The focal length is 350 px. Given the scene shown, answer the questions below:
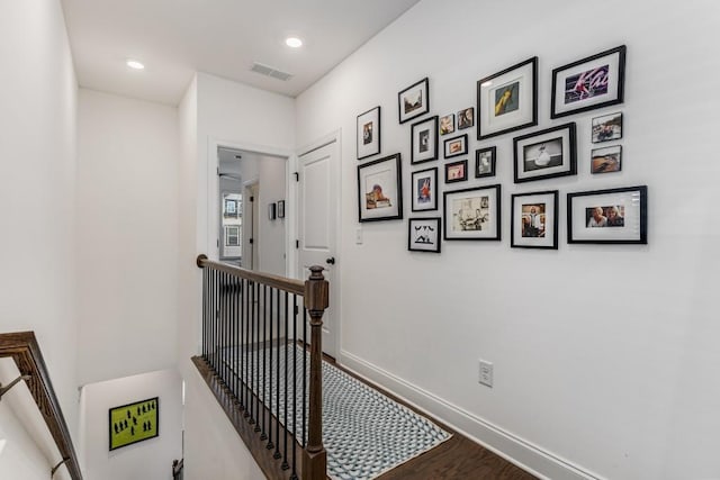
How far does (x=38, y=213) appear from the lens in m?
1.83

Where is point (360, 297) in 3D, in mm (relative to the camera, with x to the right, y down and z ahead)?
(5, 473, 2879)

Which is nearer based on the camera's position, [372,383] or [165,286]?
[372,383]

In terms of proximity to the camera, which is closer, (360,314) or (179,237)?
(360,314)

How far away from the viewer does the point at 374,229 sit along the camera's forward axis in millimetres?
2740

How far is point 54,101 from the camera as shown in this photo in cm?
223

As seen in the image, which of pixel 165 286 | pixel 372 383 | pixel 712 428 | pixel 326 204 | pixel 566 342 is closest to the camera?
pixel 712 428

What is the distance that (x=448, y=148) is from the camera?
83.0 inches

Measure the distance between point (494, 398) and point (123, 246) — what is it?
398 centimetres

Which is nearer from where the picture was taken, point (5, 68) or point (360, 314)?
point (5, 68)

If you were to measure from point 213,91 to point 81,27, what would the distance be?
3.36 ft

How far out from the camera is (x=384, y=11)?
8.02 ft

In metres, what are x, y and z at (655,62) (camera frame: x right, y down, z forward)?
(1.13, -0.68, 1.33)

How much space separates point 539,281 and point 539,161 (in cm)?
58

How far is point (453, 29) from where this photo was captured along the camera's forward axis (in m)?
2.10

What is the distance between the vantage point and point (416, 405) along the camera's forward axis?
2297mm

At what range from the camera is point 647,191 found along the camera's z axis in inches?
52.9

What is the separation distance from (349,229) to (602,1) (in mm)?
2114

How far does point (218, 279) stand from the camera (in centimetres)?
283

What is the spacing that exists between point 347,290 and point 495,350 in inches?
56.8

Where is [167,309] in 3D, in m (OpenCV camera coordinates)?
(-2.27, 0.82, 4.11)

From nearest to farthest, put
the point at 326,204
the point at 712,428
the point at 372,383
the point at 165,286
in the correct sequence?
the point at 712,428 < the point at 372,383 < the point at 326,204 < the point at 165,286

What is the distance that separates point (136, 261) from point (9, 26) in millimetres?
3057
